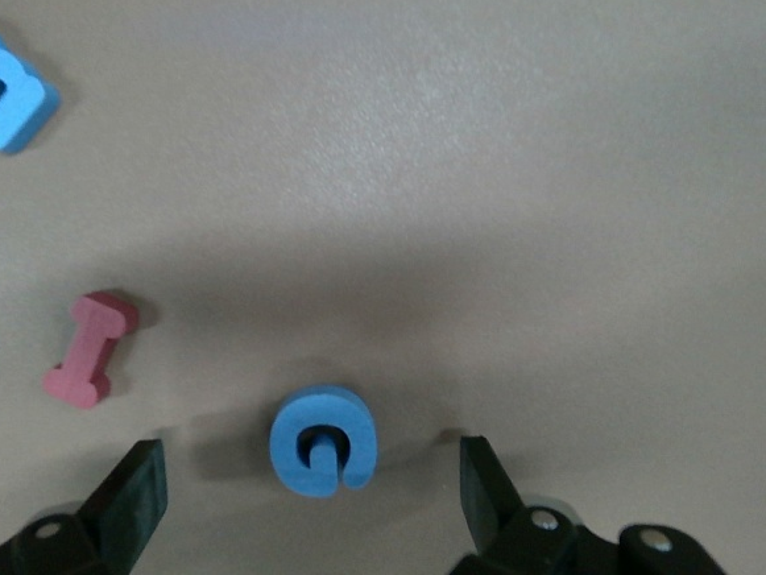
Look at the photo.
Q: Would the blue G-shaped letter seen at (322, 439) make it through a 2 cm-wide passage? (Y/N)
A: N
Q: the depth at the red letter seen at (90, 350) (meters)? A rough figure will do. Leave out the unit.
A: 0.14
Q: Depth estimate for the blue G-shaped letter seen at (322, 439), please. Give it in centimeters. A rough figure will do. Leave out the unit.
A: 15
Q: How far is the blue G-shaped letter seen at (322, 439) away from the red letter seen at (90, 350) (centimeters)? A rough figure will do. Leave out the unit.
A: 7
